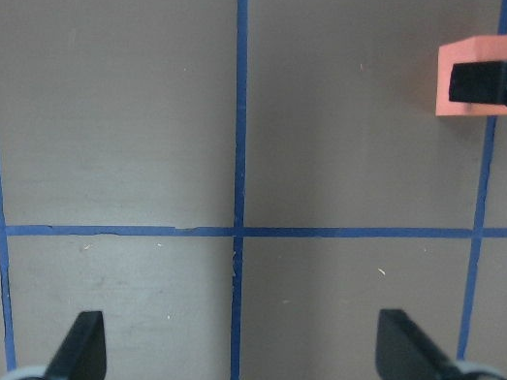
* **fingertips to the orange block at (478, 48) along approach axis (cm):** 24.1
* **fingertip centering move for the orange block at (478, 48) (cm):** right 20.2 / up 12.3
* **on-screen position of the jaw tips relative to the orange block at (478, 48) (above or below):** below
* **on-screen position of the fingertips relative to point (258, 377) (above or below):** above
